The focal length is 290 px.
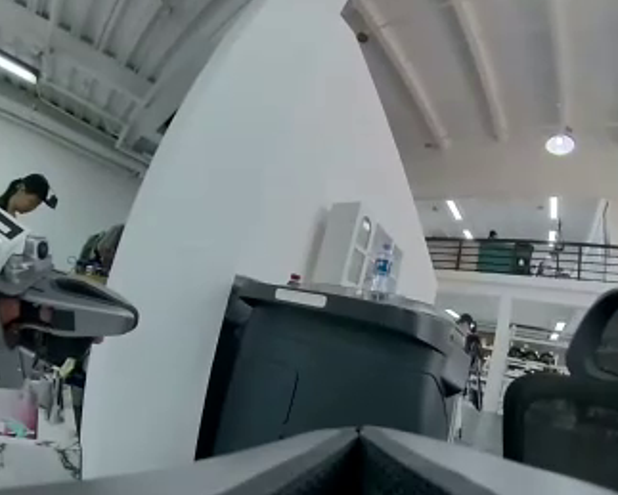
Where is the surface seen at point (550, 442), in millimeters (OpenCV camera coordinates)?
(379, 307, 298)

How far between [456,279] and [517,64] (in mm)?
3861

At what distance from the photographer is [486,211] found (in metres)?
5.222

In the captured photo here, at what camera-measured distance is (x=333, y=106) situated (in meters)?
2.211

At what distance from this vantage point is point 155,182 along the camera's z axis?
0.606 metres

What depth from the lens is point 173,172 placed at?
0.605m

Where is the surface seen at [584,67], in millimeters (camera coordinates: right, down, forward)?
(3863, -2864, 2814)

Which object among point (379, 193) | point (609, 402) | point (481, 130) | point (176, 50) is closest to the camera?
point (609, 402)

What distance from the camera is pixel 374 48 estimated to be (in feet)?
14.471

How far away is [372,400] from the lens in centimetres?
47.4

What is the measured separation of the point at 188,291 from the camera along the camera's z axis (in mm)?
630

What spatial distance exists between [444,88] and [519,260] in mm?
3509

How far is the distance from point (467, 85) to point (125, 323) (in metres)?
5.942

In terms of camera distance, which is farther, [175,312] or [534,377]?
[175,312]

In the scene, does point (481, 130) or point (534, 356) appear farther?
point (481, 130)

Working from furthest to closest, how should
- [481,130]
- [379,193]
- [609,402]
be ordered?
[481,130], [379,193], [609,402]

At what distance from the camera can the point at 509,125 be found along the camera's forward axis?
15.184 feet

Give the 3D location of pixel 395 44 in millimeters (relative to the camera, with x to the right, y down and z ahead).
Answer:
(1295, -3402, 4224)

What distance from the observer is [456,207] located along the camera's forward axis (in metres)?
5.598

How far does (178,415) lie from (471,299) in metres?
5.141

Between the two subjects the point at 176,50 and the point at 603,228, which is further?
the point at 603,228

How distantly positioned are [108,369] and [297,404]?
390 millimetres

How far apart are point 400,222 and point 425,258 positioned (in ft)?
3.261
